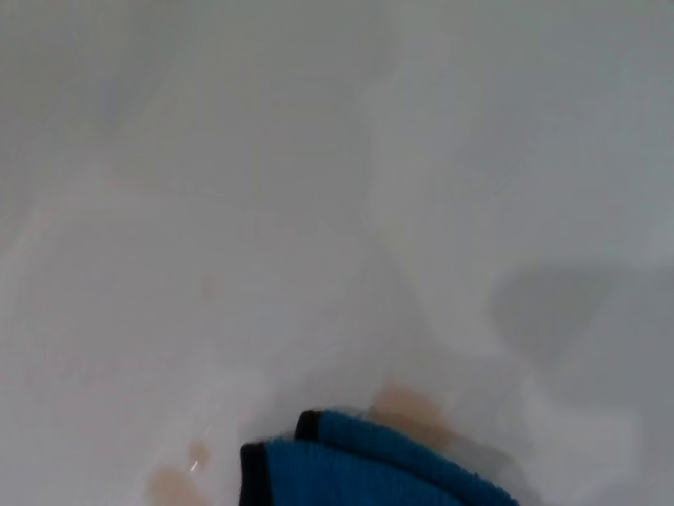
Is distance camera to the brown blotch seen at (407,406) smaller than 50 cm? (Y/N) Y
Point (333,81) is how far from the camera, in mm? 257
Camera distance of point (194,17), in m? 0.259
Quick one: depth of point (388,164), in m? 0.250
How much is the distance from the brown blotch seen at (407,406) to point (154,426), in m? 0.091
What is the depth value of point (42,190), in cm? 25.4
